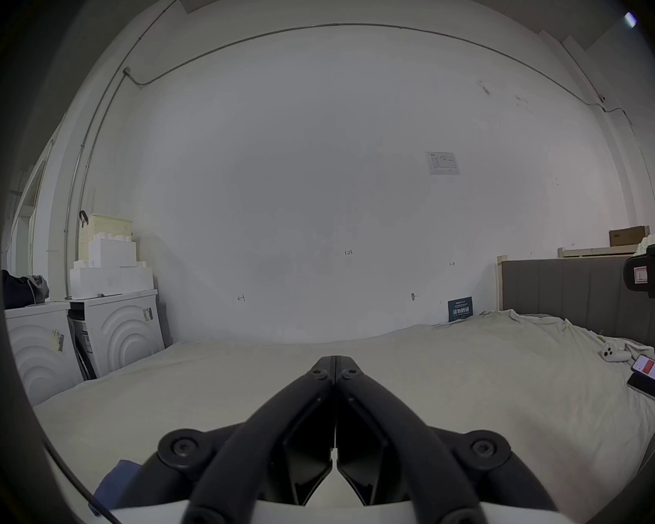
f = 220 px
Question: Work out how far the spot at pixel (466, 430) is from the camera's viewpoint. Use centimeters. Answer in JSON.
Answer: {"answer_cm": 31.0}

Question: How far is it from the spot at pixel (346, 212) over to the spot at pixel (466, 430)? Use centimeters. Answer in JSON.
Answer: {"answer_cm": 109.9}

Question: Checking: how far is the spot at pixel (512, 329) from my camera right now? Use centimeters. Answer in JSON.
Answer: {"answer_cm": 70.1}

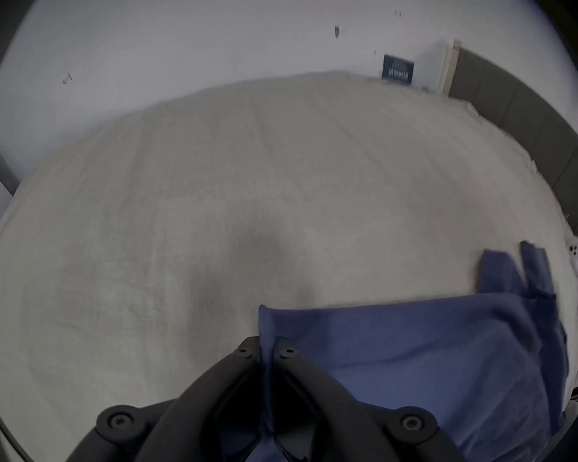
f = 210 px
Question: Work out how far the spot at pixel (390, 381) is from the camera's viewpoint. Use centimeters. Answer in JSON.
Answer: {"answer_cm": 10.3}

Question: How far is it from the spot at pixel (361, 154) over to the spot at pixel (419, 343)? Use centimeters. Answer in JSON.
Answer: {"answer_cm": 22.1}

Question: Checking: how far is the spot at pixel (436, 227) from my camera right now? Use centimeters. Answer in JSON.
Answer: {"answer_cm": 18.4}

